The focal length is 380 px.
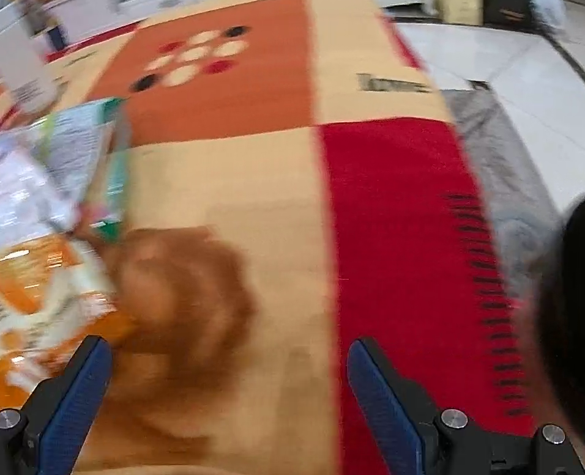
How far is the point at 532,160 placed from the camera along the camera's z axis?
2.913 feet

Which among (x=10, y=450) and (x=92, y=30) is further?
(x=92, y=30)

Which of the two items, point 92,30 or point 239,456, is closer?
point 239,456

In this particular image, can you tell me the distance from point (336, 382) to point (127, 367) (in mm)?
101

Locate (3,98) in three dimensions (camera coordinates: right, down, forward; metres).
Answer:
(-0.469, -0.243, 0.462)

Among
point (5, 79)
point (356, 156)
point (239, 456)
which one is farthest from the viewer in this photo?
point (5, 79)

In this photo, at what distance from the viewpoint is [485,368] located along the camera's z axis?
0.146 metres

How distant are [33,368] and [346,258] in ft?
0.529

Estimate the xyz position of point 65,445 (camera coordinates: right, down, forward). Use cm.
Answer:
(-5.0, 4.9, 6.6)

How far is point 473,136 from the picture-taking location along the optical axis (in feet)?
3.168

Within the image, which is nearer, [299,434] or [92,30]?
[299,434]

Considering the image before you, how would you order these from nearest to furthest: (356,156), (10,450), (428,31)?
(10,450) → (356,156) → (428,31)

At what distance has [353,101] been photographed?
0.272m

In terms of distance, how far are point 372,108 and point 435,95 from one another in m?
0.060

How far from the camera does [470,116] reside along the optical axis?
1.021 meters

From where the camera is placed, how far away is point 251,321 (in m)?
0.176

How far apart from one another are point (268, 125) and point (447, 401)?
214 millimetres

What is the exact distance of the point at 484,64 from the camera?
1.209 m

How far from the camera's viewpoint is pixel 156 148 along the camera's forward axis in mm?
270

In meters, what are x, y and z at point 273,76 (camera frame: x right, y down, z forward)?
(-0.012, -0.142, 0.311)

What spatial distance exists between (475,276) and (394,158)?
93mm

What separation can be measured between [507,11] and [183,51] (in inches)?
68.58

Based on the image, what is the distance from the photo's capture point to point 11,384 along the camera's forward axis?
0.423ft
